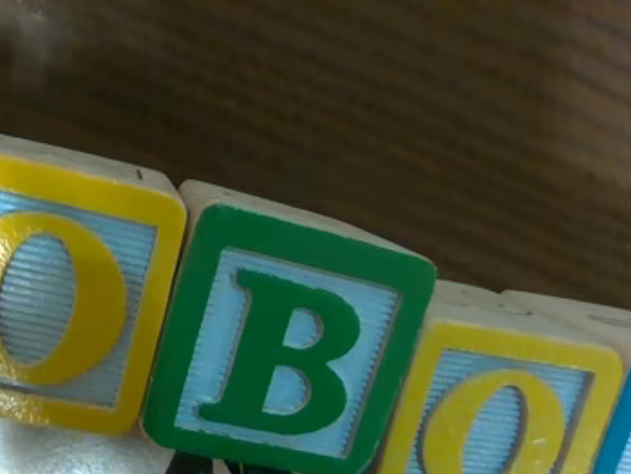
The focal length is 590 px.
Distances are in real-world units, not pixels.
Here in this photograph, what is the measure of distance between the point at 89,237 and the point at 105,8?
4.2cm

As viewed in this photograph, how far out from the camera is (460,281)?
110 millimetres

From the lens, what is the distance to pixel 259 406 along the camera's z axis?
2.73 inches

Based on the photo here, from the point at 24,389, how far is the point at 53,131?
41 mm

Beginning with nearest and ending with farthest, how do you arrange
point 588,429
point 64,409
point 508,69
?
1. point 64,409
2. point 588,429
3. point 508,69

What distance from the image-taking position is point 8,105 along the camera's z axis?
0.082 m

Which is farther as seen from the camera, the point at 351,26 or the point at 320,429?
the point at 351,26

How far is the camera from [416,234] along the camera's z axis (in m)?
0.105

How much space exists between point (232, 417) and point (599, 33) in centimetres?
8.8

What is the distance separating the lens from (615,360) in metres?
0.083

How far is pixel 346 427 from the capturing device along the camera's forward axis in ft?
0.241

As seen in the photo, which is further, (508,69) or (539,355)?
(508,69)

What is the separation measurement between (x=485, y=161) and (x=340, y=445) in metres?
0.057

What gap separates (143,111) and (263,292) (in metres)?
0.039

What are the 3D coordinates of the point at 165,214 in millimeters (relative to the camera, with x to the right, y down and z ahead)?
(-16, -2, 63)

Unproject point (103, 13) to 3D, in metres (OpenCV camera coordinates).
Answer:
(-0.031, -0.033, 0.084)

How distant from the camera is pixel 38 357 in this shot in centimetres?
6.1

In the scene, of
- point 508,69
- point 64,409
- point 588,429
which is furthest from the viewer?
point 508,69

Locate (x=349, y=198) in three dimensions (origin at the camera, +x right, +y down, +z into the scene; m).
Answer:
(0.005, -0.006, 0.101)

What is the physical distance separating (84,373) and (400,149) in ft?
0.207

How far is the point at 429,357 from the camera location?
0.075 metres

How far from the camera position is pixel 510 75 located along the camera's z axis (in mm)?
105

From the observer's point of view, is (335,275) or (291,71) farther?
(291,71)
